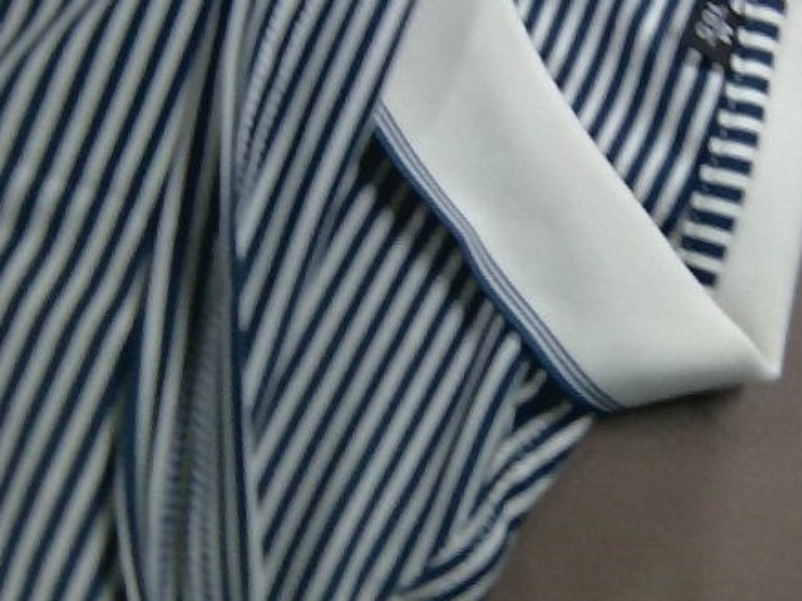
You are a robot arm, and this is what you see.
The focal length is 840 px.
Please report the distance between the lens and the tiny label at x=709, y=31. Tell me briefly.
Somewhere near 20.1 cm.

Give me the width of the tiny label at x=709, y=31, please. Tell me briefly.
Approximately 1.1 cm.

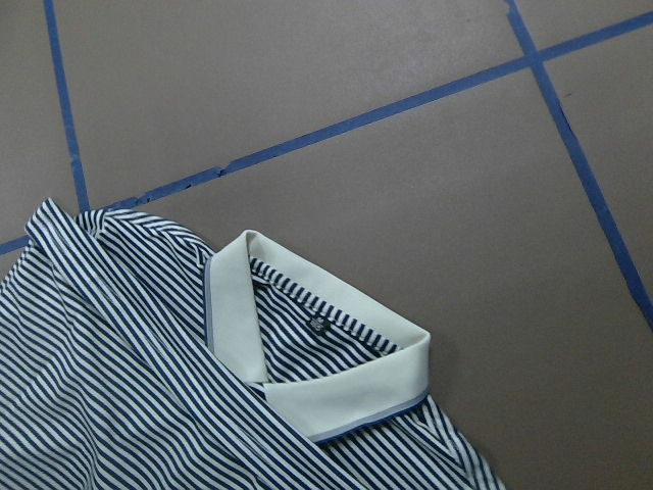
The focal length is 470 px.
Please report the distance between the lens and the collar at x=324, y=407. Tell me briefly.
Somewhere near 33.2 cm.

Give me the width of the collar at x=324, y=407, please. Tell me briefly.
Approximately 10.2 cm.

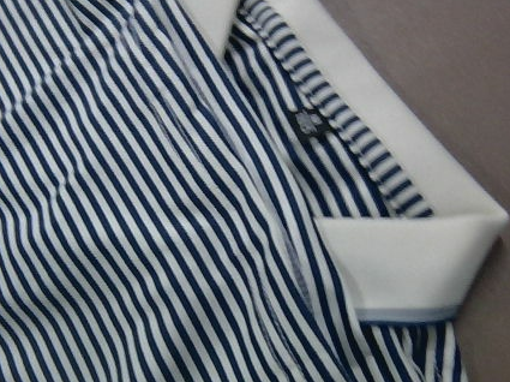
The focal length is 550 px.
Please report the distance between the lens and the tiny label at x=307, y=124. Tell me briefly.
Somewhere near 22.2 cm.

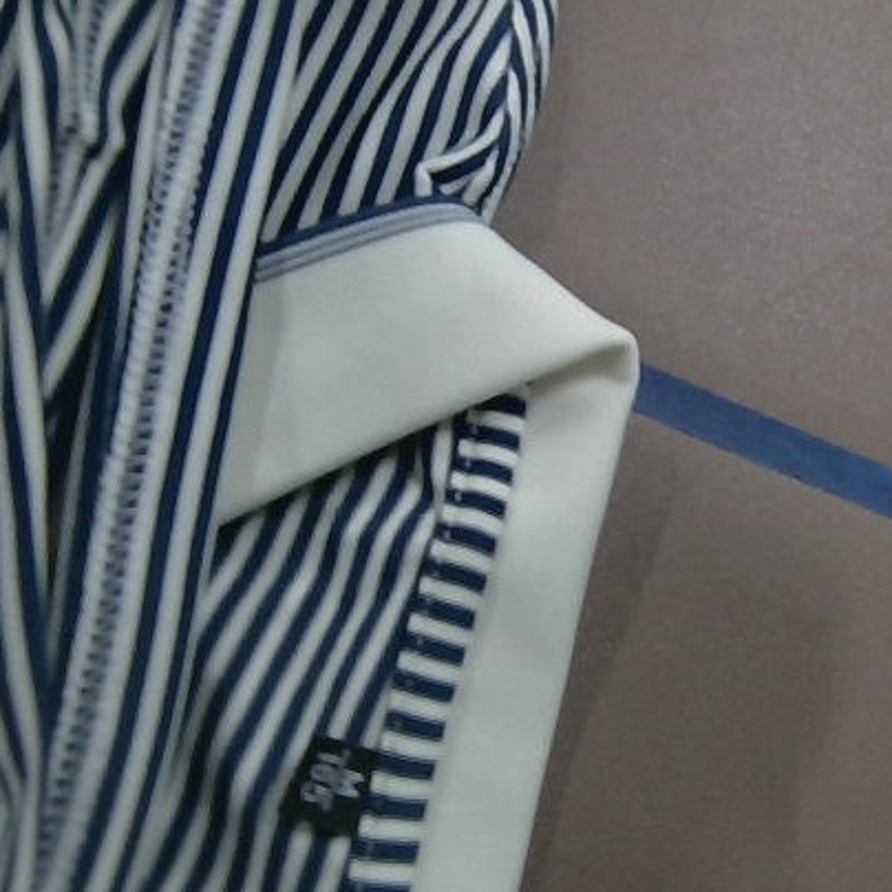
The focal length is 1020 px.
Please report the distance between the lens and the tiny label at x=327, y=795. Tell me briefly.
Somewhere near 16.5 cm.

